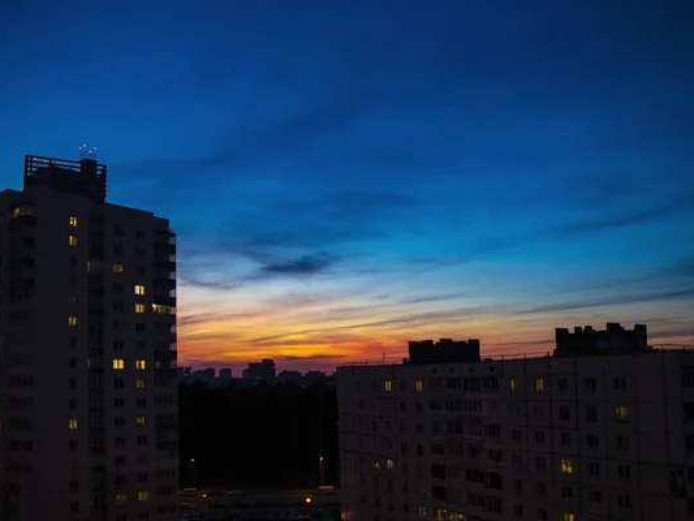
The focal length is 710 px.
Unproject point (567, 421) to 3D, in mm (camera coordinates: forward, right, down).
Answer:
(68296, 21297, 15543)

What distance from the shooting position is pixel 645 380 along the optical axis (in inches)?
2427

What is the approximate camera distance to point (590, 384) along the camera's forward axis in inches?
2614

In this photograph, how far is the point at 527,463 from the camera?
236ft

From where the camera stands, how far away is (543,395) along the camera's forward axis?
233 ft

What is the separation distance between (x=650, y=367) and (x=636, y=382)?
192 cm

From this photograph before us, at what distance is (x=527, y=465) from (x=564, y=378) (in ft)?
33.5

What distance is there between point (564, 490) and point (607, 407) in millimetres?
9680

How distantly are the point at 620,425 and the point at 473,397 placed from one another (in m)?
19.1

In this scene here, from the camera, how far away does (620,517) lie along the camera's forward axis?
62.4 meters

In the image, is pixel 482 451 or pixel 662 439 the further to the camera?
pixel 482 451

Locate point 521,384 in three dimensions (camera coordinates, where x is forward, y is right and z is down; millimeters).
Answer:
(73462, 18159, 12920)

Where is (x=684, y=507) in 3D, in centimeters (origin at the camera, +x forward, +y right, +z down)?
(5756, 2754, 2014)

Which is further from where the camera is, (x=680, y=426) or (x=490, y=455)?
(x=490, y=455)

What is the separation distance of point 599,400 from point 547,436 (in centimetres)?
742

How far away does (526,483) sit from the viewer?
7171 cm

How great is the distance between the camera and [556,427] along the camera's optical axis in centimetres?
6931

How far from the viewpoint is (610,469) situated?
209 feet

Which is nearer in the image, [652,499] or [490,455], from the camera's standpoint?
[652,499]

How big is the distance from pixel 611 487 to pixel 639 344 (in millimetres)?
16665

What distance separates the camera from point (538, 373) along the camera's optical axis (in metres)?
71.7
